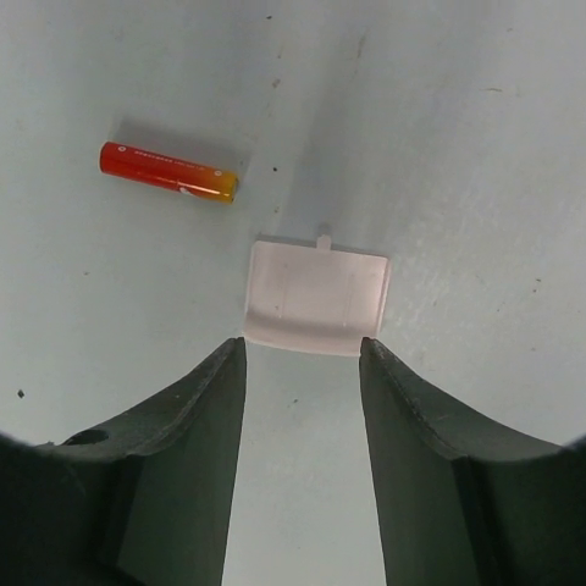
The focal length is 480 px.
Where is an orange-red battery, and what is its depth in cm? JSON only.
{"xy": [125, 161], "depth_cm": 15.0}
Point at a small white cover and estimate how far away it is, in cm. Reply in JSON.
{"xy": [315, 299], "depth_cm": 17.2}
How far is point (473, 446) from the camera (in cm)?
6.9
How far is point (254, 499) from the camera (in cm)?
19.4
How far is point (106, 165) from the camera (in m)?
0.150
